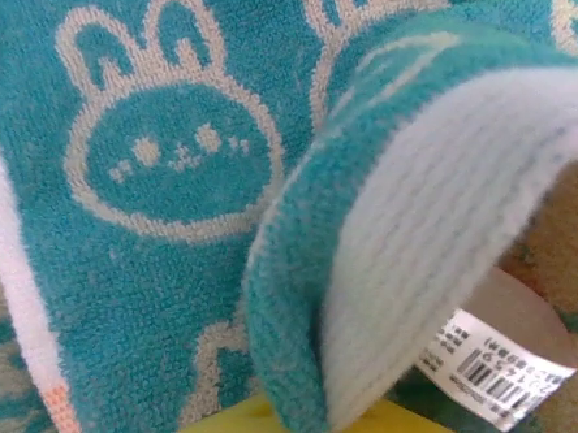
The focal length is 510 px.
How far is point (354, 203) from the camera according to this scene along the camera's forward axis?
0.234 feet

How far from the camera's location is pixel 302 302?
0.075 metres

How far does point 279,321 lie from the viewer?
0.075 meters

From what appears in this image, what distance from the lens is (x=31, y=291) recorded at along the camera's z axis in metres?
0.104

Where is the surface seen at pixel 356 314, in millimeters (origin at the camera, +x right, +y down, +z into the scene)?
(9, 14, 71)

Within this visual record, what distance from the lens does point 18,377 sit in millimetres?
119

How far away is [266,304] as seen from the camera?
2.95 inches

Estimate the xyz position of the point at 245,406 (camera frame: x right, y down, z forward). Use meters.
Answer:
(-0.007, 0.030, 0.081)

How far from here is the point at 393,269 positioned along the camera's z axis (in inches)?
2.59

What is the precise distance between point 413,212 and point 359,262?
11 millimetres

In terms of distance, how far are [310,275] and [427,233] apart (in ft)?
0.065

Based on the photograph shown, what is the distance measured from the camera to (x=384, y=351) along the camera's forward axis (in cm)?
6.7

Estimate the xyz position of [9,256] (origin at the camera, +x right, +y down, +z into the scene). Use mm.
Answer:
(-57, 8, 106)

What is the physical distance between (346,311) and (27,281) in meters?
0.069

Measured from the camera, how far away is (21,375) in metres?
0.119

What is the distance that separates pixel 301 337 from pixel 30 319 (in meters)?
0.060

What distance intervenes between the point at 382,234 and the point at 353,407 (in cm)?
2.6
